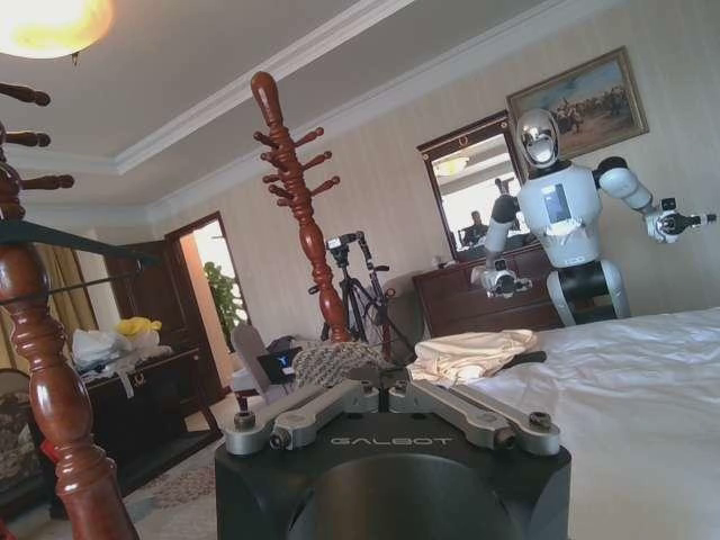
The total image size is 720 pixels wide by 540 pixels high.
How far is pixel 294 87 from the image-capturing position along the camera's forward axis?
10.792ft

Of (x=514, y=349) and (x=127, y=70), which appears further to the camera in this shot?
(x=127, y=70)

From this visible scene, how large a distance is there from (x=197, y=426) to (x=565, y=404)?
155.17 inches

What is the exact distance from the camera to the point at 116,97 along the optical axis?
2933 mm

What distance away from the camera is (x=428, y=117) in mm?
3648

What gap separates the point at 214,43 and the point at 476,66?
196.9 cm

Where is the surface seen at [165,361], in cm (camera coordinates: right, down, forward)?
(-148.2, 69.3, 345.2)

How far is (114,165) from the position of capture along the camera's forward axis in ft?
12.798

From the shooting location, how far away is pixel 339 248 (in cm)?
236.1

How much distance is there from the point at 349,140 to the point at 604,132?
2.041 meters

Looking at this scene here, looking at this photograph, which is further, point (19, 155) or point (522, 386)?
point (19, 155)

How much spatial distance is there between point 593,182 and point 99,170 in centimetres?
380.3

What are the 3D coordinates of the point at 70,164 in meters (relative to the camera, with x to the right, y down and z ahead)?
(-2.327, -0.891, 3.578)

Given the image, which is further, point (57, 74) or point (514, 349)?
point (57, 74)

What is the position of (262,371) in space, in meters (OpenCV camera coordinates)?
(-0.641, 0.685, 3.075)

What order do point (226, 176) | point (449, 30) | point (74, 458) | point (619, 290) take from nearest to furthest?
point (74, 458), point (619, 290), point (449, 30), point (226, 176)

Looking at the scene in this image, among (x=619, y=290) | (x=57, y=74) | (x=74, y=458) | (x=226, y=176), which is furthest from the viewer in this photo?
(x=226, y=176)

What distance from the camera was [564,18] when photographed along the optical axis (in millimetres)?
3104

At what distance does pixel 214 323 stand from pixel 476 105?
12.728 feet

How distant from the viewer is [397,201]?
386.0 cm

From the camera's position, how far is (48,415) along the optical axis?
2.370 ft

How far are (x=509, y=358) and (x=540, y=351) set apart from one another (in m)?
0.115

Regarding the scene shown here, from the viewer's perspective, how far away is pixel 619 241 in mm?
3137
